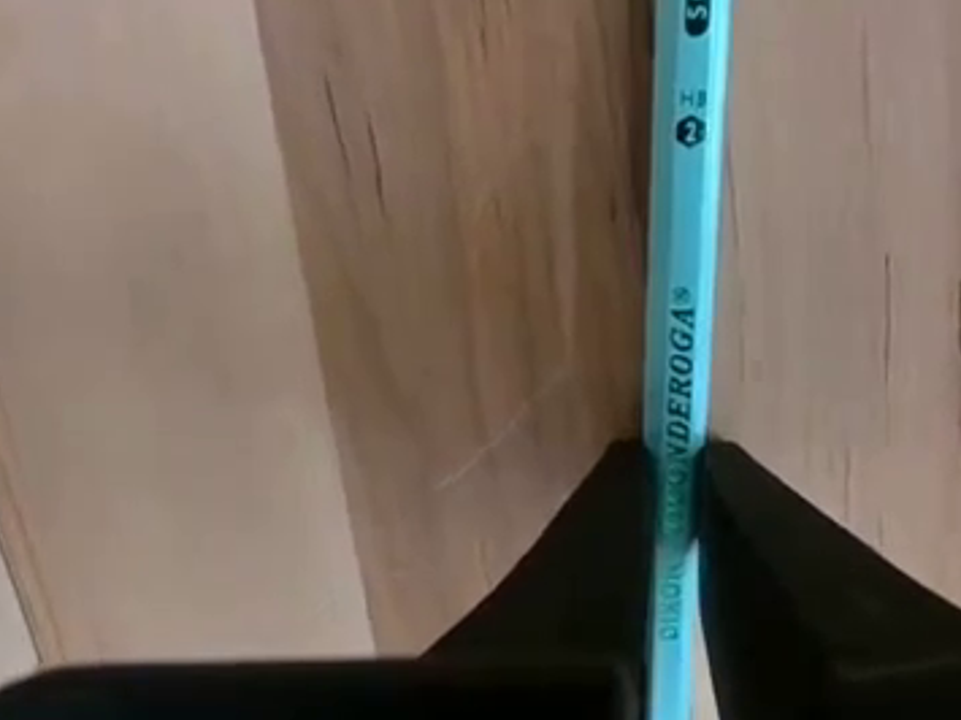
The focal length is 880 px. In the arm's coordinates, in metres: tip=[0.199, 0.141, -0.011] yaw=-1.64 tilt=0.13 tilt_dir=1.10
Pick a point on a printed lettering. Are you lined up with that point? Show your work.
Printed lettering: at (669, 426)
Going straight down, the gripper lands at: (685, 457)
Gap right in the image ≈ -0.003 m
Gap up in the image ≈ 0.008 m
Image right, in the arm's axes = (cos(yaw), sin(yaw)) = (cos(-1.64), sin(-1.64)) = (-0.069, -0.998)
Image up, in the arm's axes = (-sin(yaw), cos(yaw)) = (0.998, -0.069)
Move = gap right × image right + gap up × image up = -0.003 × (-0.069, -0.998) + 0.008 × (0.998, -0.069) = (0.008, 0.002) m
Goal = tip + move = (0.199, 0.141) + (0.008, 0.002) = (0.207, 0.143) m
Distance to move = √(0.008² + 0.002²) = 0.008 m
Lined up (within 0.02 m)? 0.008 < 0.02, so yes
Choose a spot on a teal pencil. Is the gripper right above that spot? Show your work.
Teal pencil: at (680, 247)
Going straight down, the gripper lands at: (685, 457)
Gap right in the image ≈ -0.002 m
Gap up in the image ≈ 0.030 m
Image right, in the arm's axes = (cos(yaw), sin(yaw)) = (cos(-1.64), sin(-1.64)) = (-0.069, -0.998)
Image up, in the arm's axes = (-sin(yaw), cos(yaw)) = (0.998, -0.069)
Move = gap right × image right + gap up × image up = -0.002 × (-0.069, -0.998) + 0.030 × (0.998, -0.069) = (0.030, 0.000) m
Goal = tip + move = (0.199, 0.141) + (0.030, 0.000) = (0.229, 0.141) m
Distance to move = √(0.030² + 0.000²) = 0.030 m
Lined up (within 0.02 m)? 0.030 ≥ 0.02, so no
